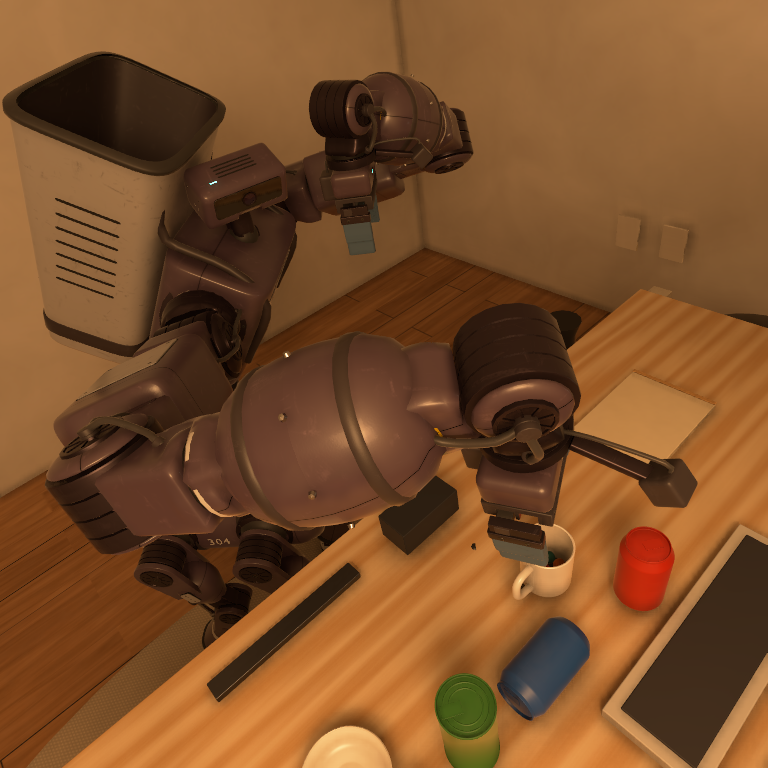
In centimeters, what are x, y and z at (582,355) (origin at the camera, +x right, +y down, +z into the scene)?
(42.1, -6.1, 123.0)

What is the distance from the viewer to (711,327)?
123.4 cm

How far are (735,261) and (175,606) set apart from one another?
2195mm

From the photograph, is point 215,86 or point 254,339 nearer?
point 254,339

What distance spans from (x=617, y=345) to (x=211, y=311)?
0.847m

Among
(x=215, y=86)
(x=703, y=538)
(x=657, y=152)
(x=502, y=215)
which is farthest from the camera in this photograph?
(x=502, y=215)

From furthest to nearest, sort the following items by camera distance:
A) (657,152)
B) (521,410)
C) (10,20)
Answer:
(657,152) → (10,20) → (521,410)

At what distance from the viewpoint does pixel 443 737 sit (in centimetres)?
65.1

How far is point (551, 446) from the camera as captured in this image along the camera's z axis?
387 millimetres

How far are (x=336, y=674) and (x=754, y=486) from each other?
70.7cm

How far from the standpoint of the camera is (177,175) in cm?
82.2

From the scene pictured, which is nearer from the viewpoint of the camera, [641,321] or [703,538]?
[703,538]

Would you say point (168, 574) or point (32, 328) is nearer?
point (168, 574)

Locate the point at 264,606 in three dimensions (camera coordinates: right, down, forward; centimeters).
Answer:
(-18.4, 34.4, 89.4)

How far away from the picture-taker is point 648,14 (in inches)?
72.18

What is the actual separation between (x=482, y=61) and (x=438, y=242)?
98.3cm

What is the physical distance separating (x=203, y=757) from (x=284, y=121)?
2.314 m

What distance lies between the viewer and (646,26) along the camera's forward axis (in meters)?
1.856

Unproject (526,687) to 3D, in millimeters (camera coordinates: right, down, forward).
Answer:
(169, 360, 688)

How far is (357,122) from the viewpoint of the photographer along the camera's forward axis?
75.3cm

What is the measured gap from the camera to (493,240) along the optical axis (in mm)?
2866

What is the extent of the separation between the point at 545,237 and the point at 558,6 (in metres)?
0.890

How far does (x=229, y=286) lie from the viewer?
87.9cm
